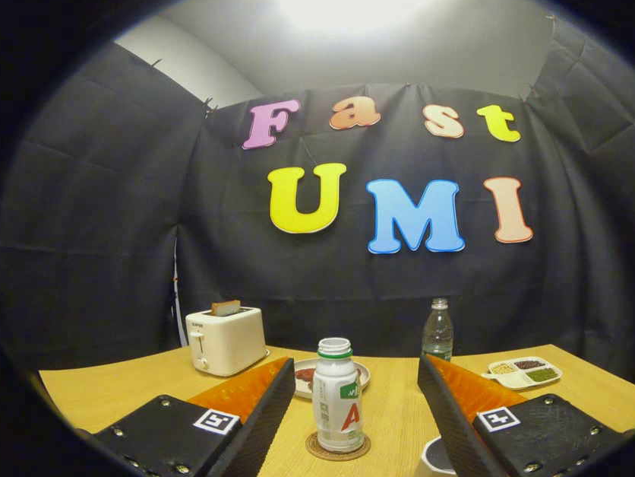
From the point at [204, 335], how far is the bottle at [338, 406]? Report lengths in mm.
~344mm

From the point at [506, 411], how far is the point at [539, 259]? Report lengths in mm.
~935mm

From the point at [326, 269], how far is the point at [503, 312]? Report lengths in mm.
~640mm

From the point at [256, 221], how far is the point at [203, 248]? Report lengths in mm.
~266mm

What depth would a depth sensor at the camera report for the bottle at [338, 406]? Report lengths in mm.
~189mm

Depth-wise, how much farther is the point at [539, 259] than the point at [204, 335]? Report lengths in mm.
~203mm

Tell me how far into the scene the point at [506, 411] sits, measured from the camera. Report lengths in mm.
~45mm

